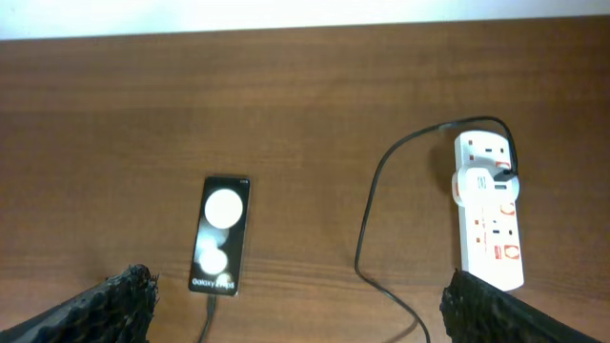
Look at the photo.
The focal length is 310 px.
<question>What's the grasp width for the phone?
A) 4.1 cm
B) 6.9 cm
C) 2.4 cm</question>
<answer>B)</answer>
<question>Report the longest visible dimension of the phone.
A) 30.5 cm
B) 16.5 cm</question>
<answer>B)</answer>
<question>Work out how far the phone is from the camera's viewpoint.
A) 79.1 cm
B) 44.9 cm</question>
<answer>B)</answer>
